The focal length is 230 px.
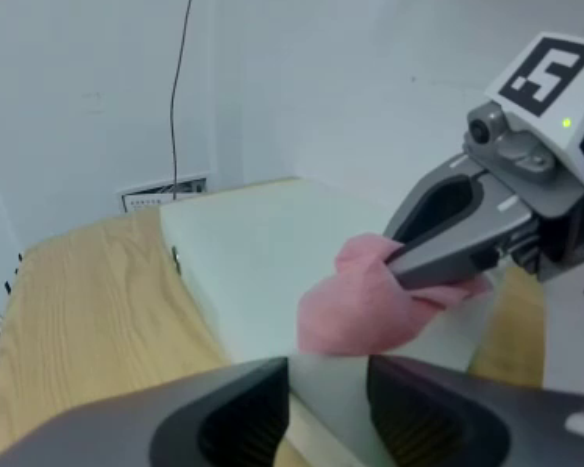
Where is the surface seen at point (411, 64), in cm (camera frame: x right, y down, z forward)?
(19.9, -29.8, 32.8)

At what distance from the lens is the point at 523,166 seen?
0.09 metres

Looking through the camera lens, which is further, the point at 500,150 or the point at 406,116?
the point at 406,116

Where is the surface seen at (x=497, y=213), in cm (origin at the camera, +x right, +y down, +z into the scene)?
(11.1, -1.2, 10.0)

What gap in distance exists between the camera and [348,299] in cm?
12.2

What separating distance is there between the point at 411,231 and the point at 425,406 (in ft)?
0.41

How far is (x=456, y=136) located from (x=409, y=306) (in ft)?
1.08

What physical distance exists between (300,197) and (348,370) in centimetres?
19.6

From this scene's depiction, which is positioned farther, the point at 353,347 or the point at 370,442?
the point at 353,347

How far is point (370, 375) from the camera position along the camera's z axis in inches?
3.61

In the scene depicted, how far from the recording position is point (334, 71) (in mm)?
450

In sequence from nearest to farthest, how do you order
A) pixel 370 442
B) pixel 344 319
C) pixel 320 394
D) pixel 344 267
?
pixel 370 442 < pixel 320 394 < pixel 344 319 < pixel 344 267

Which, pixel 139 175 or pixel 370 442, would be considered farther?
pixel 139 175

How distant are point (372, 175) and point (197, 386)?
1.530 ft

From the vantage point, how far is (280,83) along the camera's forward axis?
0.59m

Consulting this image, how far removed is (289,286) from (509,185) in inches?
5.68

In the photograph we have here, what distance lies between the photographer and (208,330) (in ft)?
0.61

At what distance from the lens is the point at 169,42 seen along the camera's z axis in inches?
22.11

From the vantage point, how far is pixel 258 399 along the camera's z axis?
7.1cm

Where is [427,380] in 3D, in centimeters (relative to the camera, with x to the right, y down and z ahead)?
(4.3, 4.8, 6.1)

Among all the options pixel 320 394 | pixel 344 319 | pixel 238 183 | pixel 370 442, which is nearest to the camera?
pixel 370 442

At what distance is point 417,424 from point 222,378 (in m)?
0.07

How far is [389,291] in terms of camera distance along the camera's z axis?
4.87 inches
